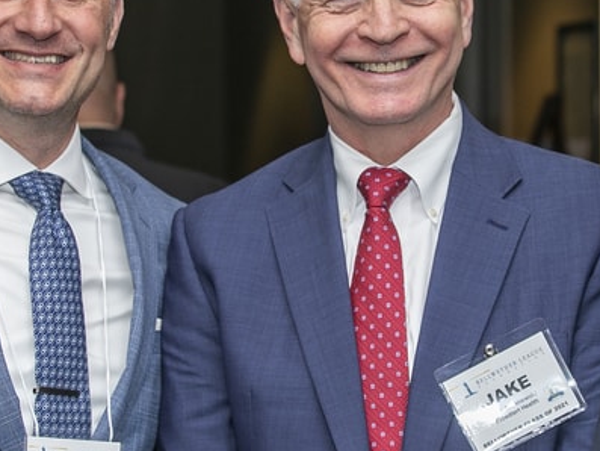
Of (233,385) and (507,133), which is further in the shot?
(507,133)

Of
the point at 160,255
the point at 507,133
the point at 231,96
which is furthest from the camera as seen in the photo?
the point at 231,96

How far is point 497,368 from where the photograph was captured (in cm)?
233

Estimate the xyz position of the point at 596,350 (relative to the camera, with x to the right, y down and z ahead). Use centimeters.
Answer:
(43, 18, 239)

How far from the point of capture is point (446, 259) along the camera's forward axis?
240 centimetres

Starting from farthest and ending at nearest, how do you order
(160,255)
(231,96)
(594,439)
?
(231,96)
(160,255)
(594,439)

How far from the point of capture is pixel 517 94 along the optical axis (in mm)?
8743

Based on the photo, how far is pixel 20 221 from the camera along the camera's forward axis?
2.56m

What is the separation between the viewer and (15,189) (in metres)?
2.58

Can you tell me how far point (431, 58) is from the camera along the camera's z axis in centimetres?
244

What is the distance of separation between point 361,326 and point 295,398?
0.14 meters

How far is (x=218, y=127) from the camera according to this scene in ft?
45.3

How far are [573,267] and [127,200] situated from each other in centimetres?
76

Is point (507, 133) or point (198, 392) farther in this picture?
point (507, 133)

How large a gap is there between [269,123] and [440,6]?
33.5 ft

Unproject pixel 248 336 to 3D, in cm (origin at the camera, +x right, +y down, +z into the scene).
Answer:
(-8, 16, 246)

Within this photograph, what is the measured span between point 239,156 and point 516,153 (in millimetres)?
11087

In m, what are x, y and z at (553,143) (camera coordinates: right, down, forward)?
(1.27, -0.41, 8.28)

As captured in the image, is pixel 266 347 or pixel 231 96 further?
pixel 231 96

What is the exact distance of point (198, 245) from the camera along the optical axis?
2.57 meters

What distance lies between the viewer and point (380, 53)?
2413 mm

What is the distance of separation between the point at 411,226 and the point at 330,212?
0.41 ft

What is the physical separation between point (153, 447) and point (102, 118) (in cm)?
196
